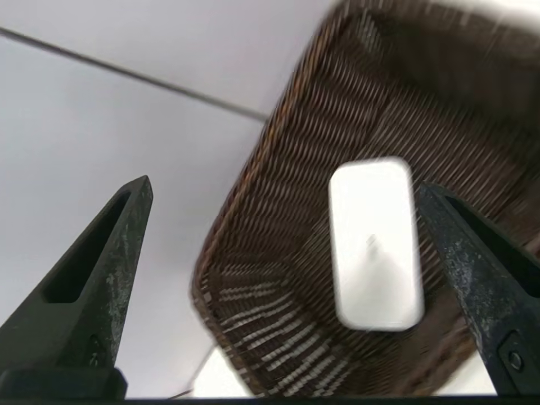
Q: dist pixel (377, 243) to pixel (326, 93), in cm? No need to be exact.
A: It's about 13 centimetres.
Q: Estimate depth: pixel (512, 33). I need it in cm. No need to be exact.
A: Roughly 19 centimetres from the viewpoint.
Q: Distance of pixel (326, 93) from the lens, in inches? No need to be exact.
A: Roughly 12 inches from the viewpoint.
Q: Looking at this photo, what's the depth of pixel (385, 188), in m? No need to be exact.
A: The camera is 0.28 metres from pixel (385, 188).
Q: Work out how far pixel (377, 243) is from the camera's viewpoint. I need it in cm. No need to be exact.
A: The camera is 28 centimetres from pixel (377, 243).
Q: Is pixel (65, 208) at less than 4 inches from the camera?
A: no
